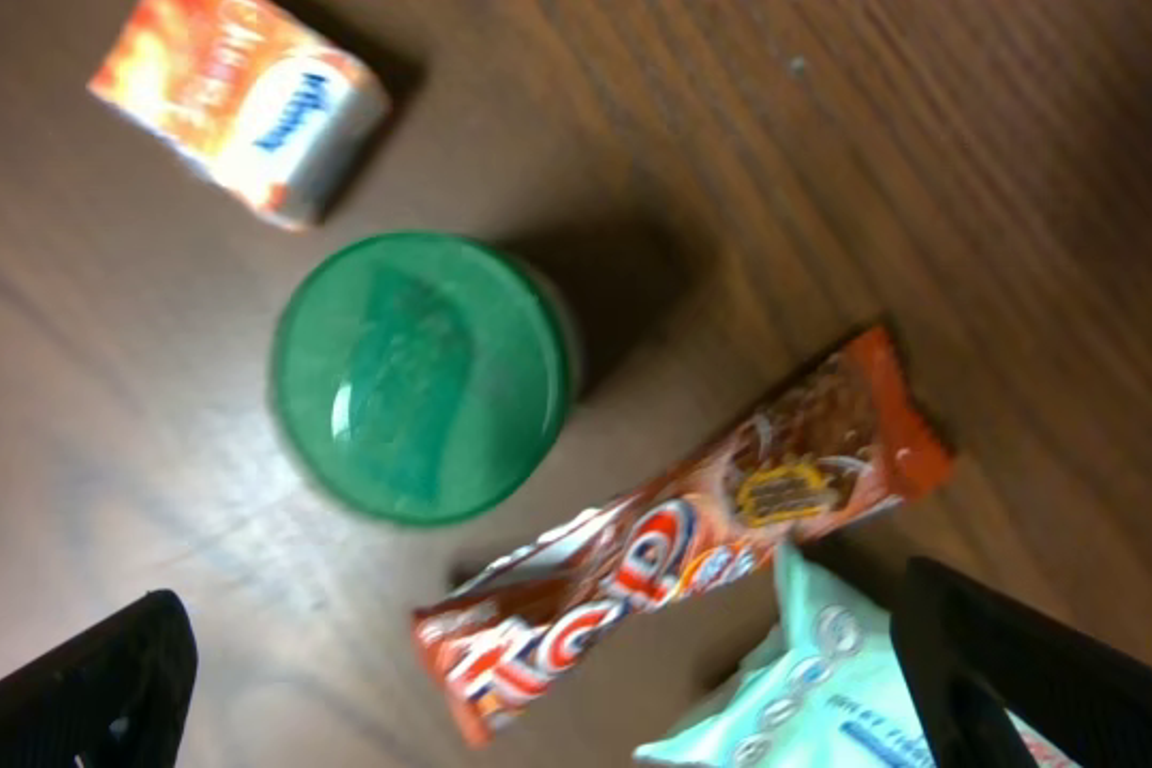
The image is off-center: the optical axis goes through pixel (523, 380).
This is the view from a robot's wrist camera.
Question: Give me the signed offset of the red snack packet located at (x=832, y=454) from the camera along each of the axes x right, y down, z forward, in m.
Answer: (0.091, 0.022, 0.204)

Question: Roughly where is the green-lidded jar relative to the camera, in m? Use x right, y down, z forward for the axes and give x, y, z.
Answer: (-0.021, -0.008, 0.143)

